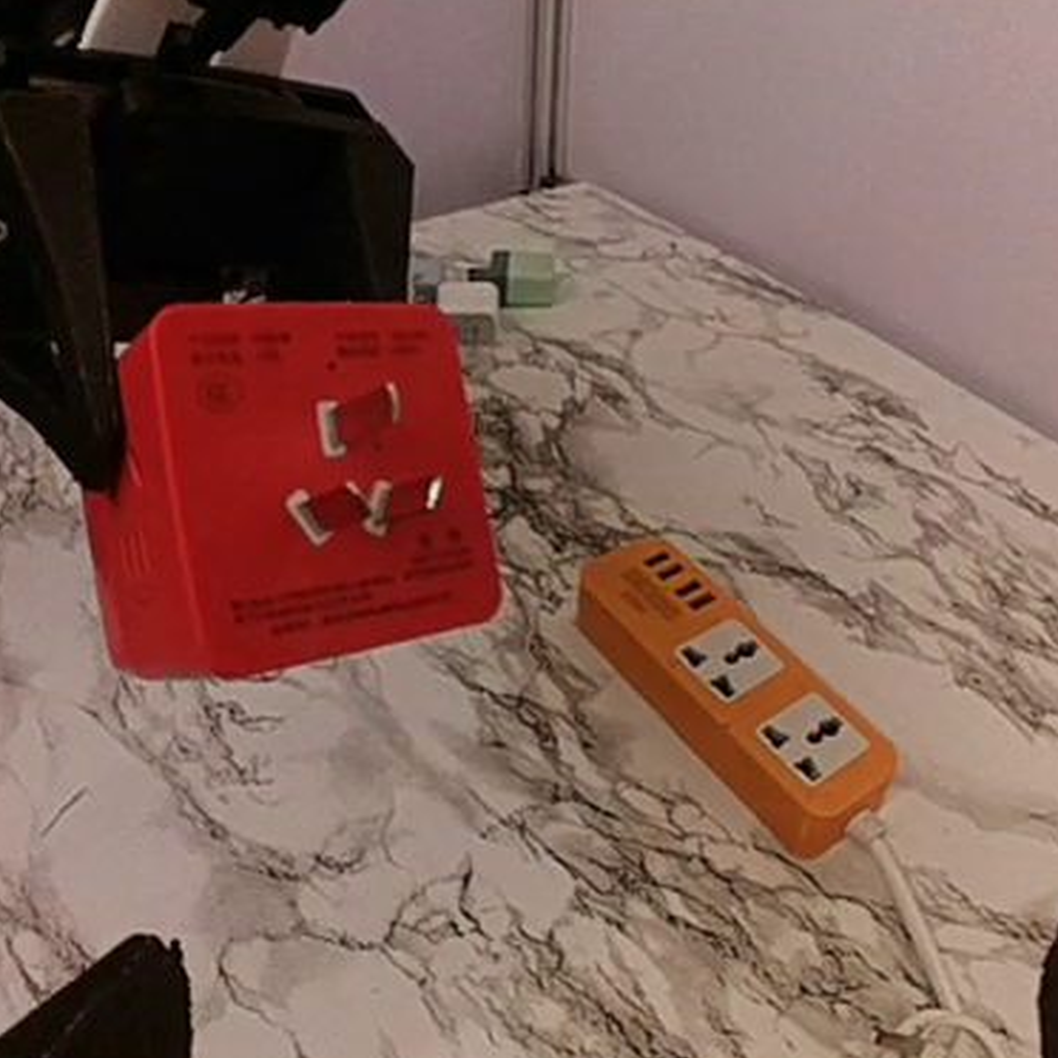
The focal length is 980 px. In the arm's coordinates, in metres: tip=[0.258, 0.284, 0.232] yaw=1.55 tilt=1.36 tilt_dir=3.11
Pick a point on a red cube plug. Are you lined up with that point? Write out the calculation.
Red cube plug: at (297, 499)
Going straight down, the gripper lands: below the picture
Offset right in the picture ≈ -0.049 m
Offset up in the picture ≈ 0.080 m
Picture right, in the arm's axes = (cos(yaw), sin(yaw)) = (cos(1.55), sin(1.55)) = (0.021, 1.000)
Picture up, in the arm's axes = (-sin(yaw), cos(yaw)) = (-1.000, 0.021)
Move = offset right × picture right + offset up × picture up = -0.049 × (0.021, 1.000) + 0.080 × (-1.000, 0.021) = (-0.081, -0.047) m
New position = tip + move = (0.258, 0.284) + (-0.081, -0.047) = (0.177, 0.237) m
Distance to move = √((-0.081)² + (-0.047)²) = 0.094 m
Lined up (within 0.02 m)? 0.094 ≥ 0.02, so no
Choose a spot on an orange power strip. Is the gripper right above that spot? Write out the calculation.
Orange power strip: at (732, 692)
Going straight down, the gripper lands: below the picture
Offset right in the picture ≈ 0.065 m
Offset up in the picture ≈ 0.210 m
Picture right, in the arm's axes = (cos(yaw), sin(yaw)) = (cos(1.55), sin(1.55)) = (0.021, 1.000)
Picture up, in the arm's axes = (-sin(yaw), cos(yaw)) = (-1.000, 0.021)
Move = offset right × picture right + offset up × picture up = 0.065 × (0.021, 1.000) + 0.210 × (-1.000, 0.021) = (-0.209, 0.069) m
New position = tip + move = (0.258, 0.284) + (-0.209, 0.069) = (0.049, 0.353) m
Distance to move = √((-0.209)² + 0.069²) = 0.220 m
Lined up (within 0.02 m)? 0.220 ≥ 0.02, so no
